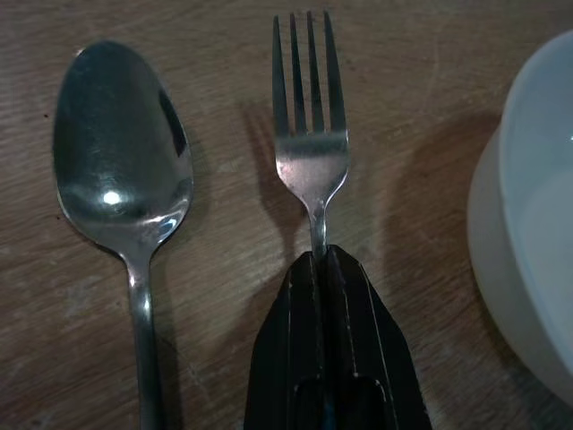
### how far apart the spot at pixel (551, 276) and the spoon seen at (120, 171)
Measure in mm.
Just about 153 mm.

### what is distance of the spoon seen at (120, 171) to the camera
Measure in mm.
Depth: 106 mm.

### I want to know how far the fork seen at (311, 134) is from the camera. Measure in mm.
Roughly 112 mm from the viewpoint.

